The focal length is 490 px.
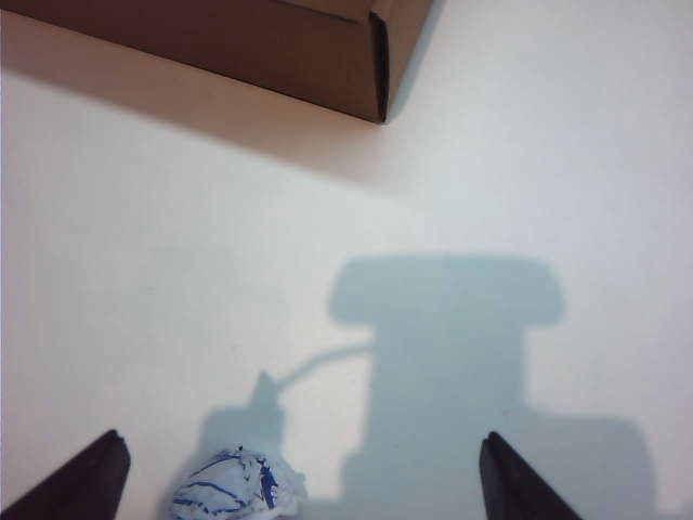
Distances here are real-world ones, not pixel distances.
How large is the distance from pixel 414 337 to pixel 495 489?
0.305 ft

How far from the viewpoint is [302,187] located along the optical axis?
0.662ft

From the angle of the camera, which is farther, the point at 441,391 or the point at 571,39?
the point at 571,39

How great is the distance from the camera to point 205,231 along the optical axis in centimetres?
20.1

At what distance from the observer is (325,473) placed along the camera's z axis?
17.8 cm

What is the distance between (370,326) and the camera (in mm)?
188

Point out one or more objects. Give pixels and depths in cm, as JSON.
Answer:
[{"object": "paper box", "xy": [324, 55], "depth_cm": 16.9}]

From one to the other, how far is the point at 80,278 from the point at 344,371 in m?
0.114

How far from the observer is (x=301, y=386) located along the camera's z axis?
0.607ft

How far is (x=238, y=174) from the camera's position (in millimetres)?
205

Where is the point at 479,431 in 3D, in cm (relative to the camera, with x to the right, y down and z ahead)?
(4.5, 6.2, 17.7)

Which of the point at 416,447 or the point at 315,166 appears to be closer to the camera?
the point at 416,447

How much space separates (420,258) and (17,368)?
16.5cm

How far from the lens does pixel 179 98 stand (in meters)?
0.215

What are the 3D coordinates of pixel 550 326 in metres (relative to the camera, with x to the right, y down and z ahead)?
(0.073, 0.025, 0.182)

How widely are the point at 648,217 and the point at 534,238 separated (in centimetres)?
4.3

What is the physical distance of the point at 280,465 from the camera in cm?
18.0
